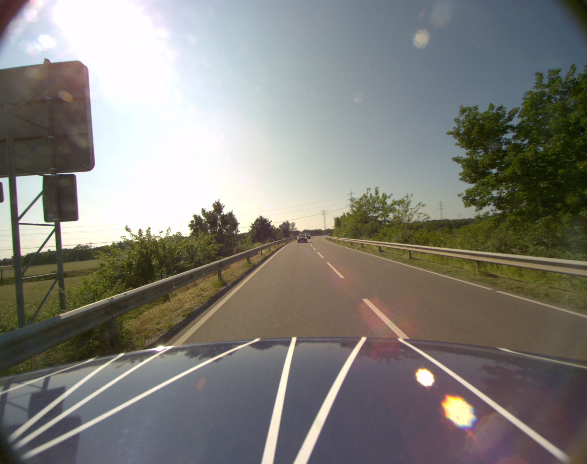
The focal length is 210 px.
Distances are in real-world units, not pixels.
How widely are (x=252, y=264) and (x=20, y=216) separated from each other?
8.71 meters

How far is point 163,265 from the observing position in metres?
10.5

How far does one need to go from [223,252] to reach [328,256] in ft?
31.3

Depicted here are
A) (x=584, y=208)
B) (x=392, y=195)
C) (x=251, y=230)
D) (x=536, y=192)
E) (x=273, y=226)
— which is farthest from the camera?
(x=273, y=226)

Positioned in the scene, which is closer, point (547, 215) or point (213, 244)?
point (547, 215)

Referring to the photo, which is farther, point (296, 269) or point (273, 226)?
point (273, 226)

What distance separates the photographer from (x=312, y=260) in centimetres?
1252

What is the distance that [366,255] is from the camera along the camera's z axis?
47.2 feet

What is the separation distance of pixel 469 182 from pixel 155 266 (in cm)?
1649

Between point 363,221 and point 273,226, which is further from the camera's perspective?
point 273,226

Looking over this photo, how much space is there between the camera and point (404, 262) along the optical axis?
10422mm

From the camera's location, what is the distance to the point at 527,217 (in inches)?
333

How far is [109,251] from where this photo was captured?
9264 millimetres

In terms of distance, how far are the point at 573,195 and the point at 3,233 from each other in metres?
14.7

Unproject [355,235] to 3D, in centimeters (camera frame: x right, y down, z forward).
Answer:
(863, 15, 2920)

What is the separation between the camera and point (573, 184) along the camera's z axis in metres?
6.72

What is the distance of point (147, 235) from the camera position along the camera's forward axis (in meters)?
11.2

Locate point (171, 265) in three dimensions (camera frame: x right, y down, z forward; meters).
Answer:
(-6.08, 1.55, 10.19)

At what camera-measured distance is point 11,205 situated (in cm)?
281

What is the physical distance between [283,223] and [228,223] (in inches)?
1505

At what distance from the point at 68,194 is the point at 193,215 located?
20.4 m

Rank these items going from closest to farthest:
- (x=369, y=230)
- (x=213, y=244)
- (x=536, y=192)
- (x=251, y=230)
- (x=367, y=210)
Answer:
(x=536, y=192) → (x=213, y=244) → (x=369, y=230) → (x=367, y=210) → (x=251, y=230)

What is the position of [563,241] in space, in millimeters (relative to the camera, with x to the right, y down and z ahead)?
(9302, 256, 7143)
